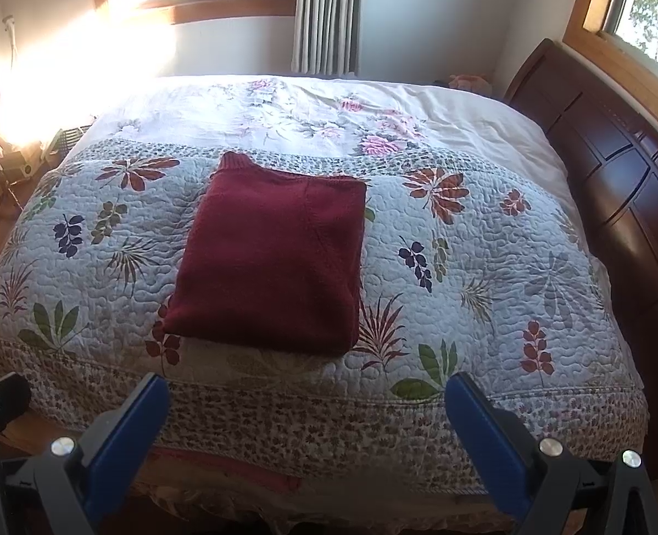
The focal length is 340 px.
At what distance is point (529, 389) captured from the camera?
43.7cm

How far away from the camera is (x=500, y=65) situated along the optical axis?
1691mm

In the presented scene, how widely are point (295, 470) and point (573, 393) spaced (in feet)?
1.503

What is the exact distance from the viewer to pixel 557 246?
1.893ft

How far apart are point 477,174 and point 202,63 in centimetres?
195.5

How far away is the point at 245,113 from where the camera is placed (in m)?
1.136

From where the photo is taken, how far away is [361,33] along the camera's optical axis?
1614mm

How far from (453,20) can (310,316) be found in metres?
2.083

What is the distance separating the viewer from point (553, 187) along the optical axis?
91.4cm

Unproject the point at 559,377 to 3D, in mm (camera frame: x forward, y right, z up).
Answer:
(427, 377, -171)

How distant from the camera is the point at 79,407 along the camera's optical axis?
1.330 feet

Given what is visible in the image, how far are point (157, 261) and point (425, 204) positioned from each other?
1.532ft

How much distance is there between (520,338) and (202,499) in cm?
72.2

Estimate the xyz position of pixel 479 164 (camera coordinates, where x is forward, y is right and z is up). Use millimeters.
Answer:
(689, 346, 237)

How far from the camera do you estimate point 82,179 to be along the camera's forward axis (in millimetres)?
520

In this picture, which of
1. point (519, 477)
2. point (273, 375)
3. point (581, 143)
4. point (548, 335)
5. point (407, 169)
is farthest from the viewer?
point (581, 143)

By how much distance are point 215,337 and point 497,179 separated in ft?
2.126

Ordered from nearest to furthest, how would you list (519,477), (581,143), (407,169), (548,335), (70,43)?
1. (519,477)
2. (548,335)
3. (407,169)
4. (581,143)
5. (70,43)

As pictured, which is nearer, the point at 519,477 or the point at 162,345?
the point at 519,477

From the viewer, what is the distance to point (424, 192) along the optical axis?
1.980 ft

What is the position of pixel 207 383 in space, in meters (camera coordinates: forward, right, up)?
(0.398, -0.156, -0.150)

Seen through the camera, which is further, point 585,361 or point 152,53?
point 152,53

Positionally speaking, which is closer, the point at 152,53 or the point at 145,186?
the point at 145,186
